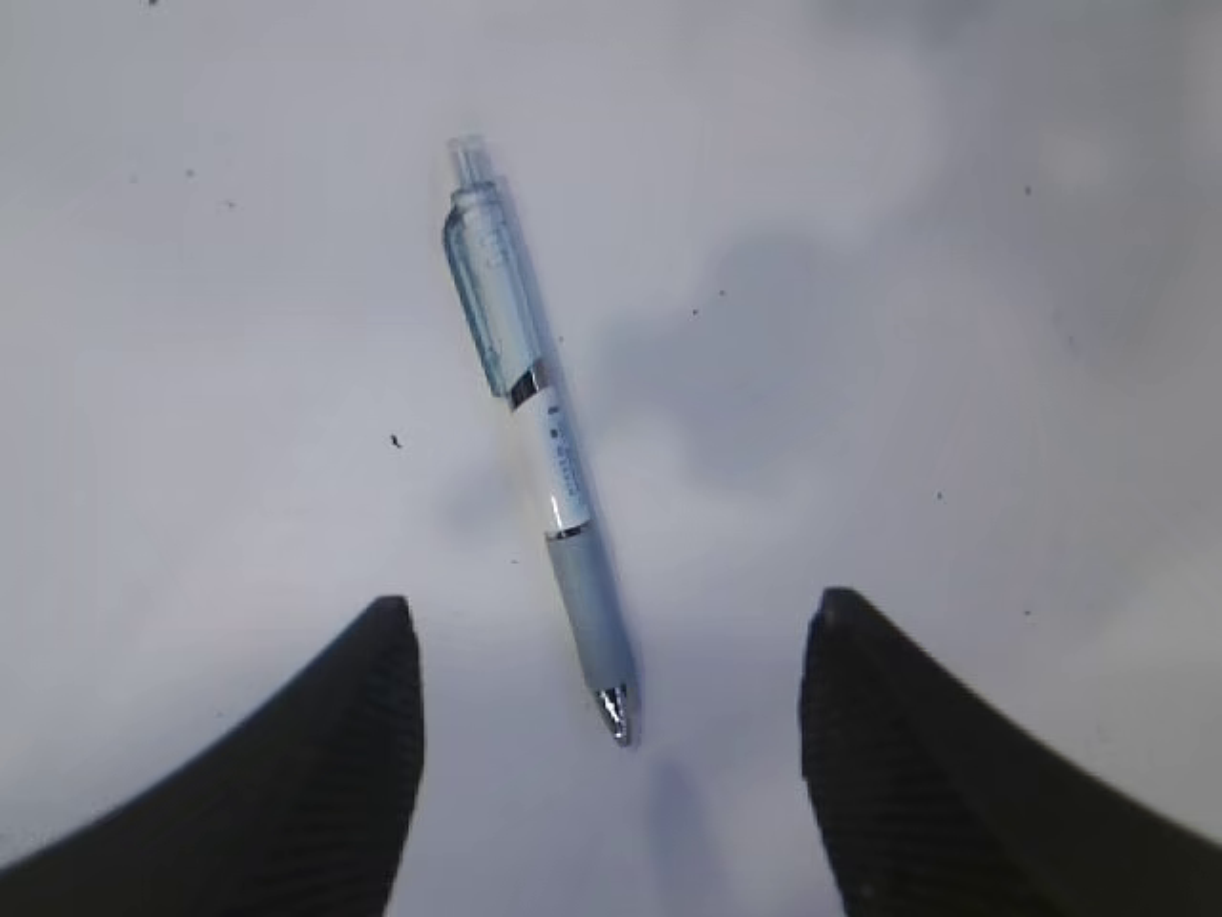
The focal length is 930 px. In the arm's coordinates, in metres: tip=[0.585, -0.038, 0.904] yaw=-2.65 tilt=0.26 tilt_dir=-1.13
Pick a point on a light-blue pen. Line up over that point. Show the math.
Light-blue pen: pixel (535, 413)
Spot straight below the gripper: (592, 449)
Offset right in the image ≈ -0.014 m
Offset up in the image ≈ 0.011 m
Image right, in the arm's axes = (cos(yaw), sin(yaw)) = (cos(-2.65), sin(-2.65)) = (-0.882, -0.472)
Image up, in the arm's axes = (-sin(yaw), cos(yaw)) = (0.472, -0.882)
Move = offset right × image right + offset up × image up = -0.014 × (-0.882, -0.472) + 0.011 × (0.472, -0.882) = (0.018, -0.003) m
Target = tip + move = (0.585, -0.038) + (0.018, -0.003) = (0.603, -0.041) m
Length of the move = √(0.018² + (-0.003)²) = 0.018 m
Lined up before the move (within 0.02 m)? 0.018 < 0.02, so yes
